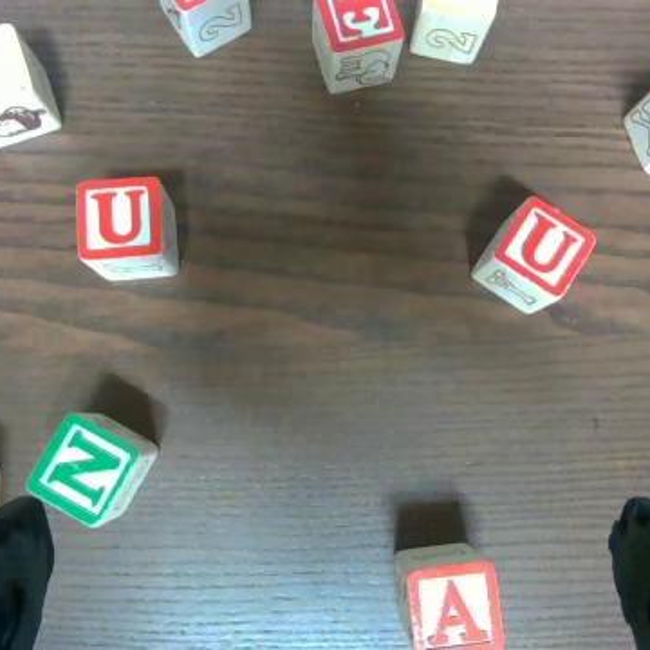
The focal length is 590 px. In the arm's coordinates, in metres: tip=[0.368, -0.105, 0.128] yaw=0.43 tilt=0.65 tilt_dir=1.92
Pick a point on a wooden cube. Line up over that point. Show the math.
Wooden cube: pixel (127, 215)
Going straight down, the gripper lands at: (300, 480)
Error right in the picture ≈ -0.065 m
Error up in the picture ≈ 0.094 m
Picture right, in the arm's axes = (cos(yaw), sin(yaw)) = (cos(0.43), sin(0.43)) = (0.909, 0.417)
Picture up, in the arm's axes = (-sin(yaw), cos(yaw)) = (-0.417, 0.909)
Move = error right × picture right + error up × picture up = -0.065 × (0.909, 0.417) + 0.094 × (-0.417, 0.909) = (-0.098, 0.058) m
Target = tip + move = (0.368, -0.105) + (-0.098, 0.058) = (0.270, -0.047) m
Distance to move = √((-0.098)² + 0.058²) = 0.114 m
Lined up before the move (within 0.02 m)? 0.114 ≥ 0.02, so no
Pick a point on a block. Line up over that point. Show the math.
Block: pixel (2, 100)
Going straight down, the gripper lands at: (300, 480)
Error right in the picture ≈ -0.117 m
Error up in the picture ≈ 0.139 m
Picture right, in the arm's axes = (cos(yaw), sin(yaw)) = (cos(0.43), sin(0.43)) = (0.909, 0.417)
Picture up, in the arm's axes = (-sin(yaw), cos(yaw)) = (-0.417, 0.909)
Move = error right × picture right + error up × picture up = -0.117 × (0.909, 0.417) + 0.139 × (-0.417, 0.909) = (-0.164, 0.078) m
Target = tip + move = (0.368, -0.105) + (-0.164, 0.078) = (0.204, -0.027) m
Distance to move = √((-0.164)² + 0.078²) = 0.182 m
Lined up before the move (within 0.02 m)? 0.182 ≥ 0.02, so no
